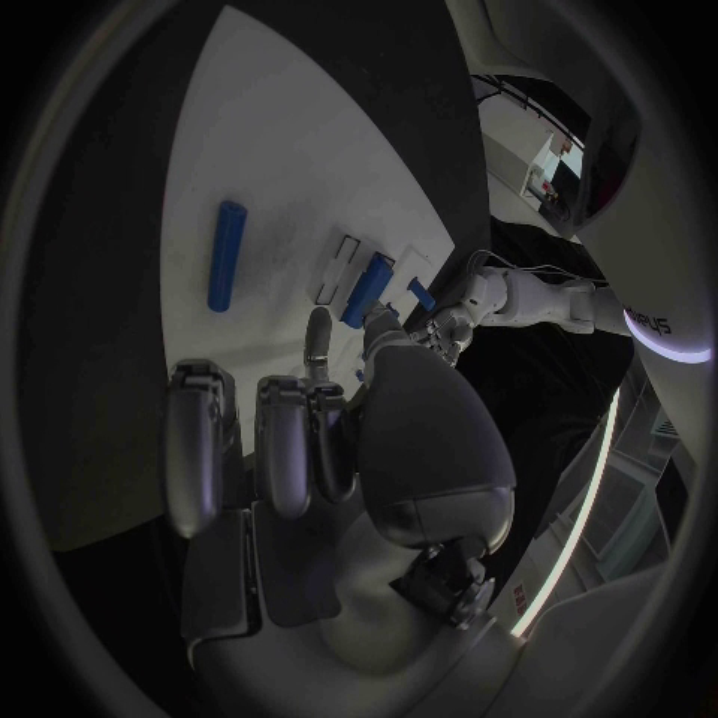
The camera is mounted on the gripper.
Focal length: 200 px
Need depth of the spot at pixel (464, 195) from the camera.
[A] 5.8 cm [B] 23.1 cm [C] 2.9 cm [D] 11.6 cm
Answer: [B]
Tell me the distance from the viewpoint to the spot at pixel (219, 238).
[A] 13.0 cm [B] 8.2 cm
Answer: [B]
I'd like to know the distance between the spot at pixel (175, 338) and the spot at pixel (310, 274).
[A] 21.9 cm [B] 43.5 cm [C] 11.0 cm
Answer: [C]
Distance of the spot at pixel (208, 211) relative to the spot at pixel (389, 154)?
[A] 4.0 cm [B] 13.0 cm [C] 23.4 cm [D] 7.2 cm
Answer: [B]
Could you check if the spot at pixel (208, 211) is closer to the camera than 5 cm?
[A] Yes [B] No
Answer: [B]
